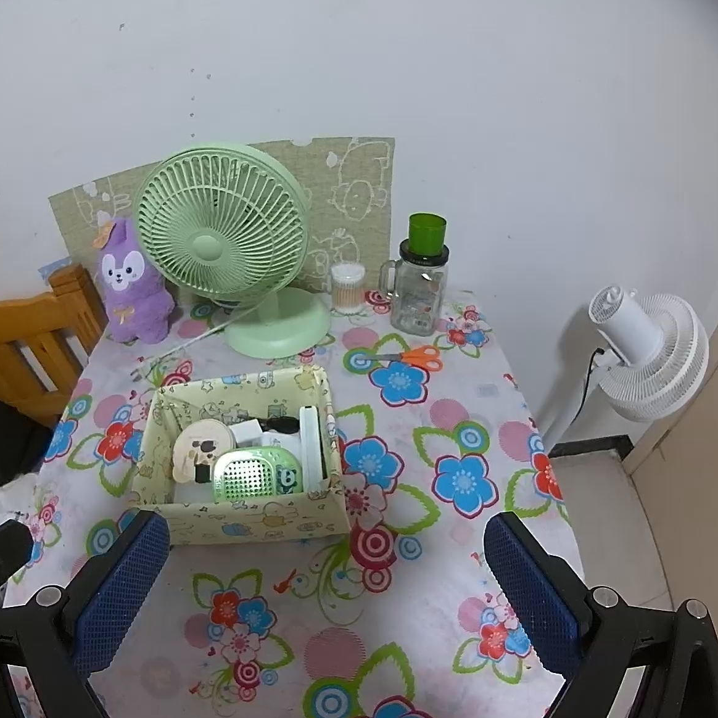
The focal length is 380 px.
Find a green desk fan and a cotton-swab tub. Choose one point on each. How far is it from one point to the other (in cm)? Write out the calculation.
Green desk fan: at (231, 244), depth ≈ 37.5 cm
Cotton-swab tub: at (349, 287), depth ≈ 58.1 cm
Gap across the image ≈ 14.0 cm
Depth gap = 58.1 - 37.5 = 20.6 cm
Total distance = √(gap across the image² + depth gap²) = √(14.0² + 20.6²) = 24.9 cm
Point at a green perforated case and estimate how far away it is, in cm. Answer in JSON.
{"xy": [255, 475], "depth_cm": 37.1}
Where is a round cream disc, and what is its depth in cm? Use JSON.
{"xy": [200, 454], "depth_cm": 39.2}
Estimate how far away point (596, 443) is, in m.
1.176
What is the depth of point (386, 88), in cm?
40.0
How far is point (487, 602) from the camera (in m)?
0.321
